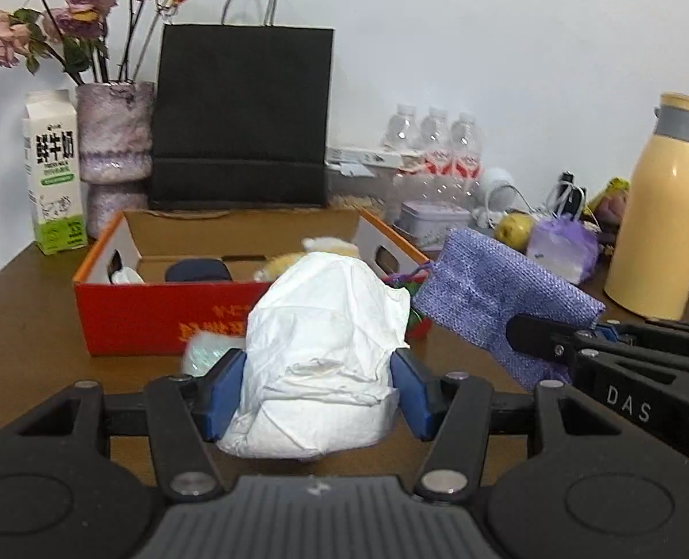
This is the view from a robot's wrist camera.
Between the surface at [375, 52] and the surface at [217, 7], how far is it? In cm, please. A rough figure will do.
28 cm

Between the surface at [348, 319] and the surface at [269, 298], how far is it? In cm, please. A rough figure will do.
3 cm

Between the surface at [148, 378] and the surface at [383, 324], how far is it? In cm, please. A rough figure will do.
23 cm

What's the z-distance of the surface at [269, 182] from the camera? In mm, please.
604 mm

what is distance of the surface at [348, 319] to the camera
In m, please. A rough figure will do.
0.16 m

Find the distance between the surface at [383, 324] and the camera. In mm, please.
172 mm

